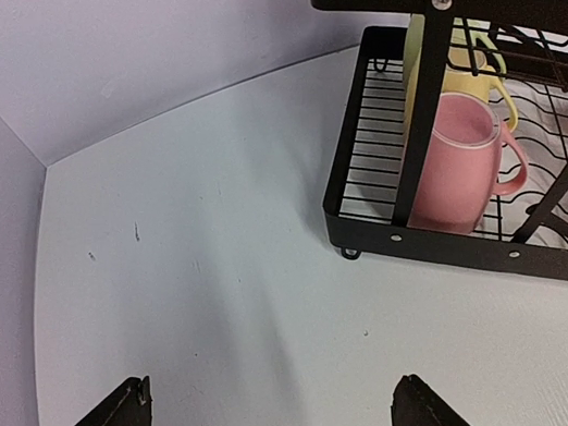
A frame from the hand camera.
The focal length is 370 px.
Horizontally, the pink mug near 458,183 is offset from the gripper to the right.
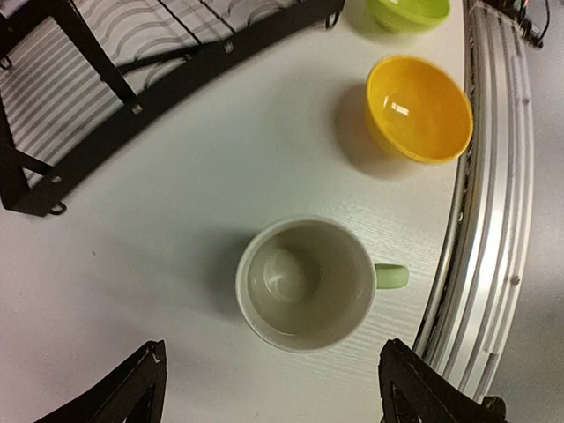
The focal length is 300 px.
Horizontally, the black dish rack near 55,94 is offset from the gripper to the left.
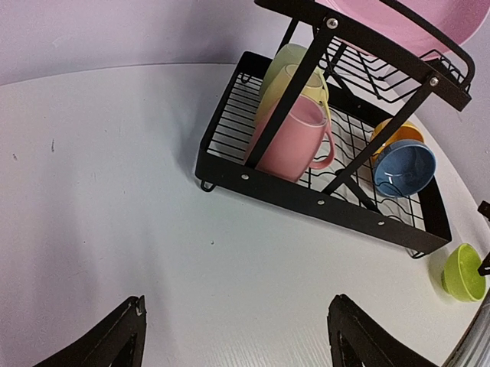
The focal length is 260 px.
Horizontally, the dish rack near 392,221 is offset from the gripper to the right.
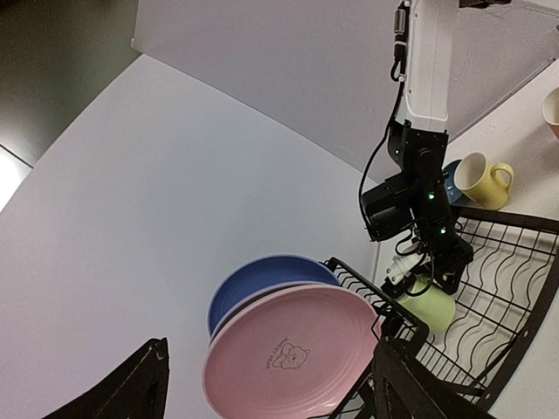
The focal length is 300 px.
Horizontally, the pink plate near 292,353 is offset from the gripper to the right.
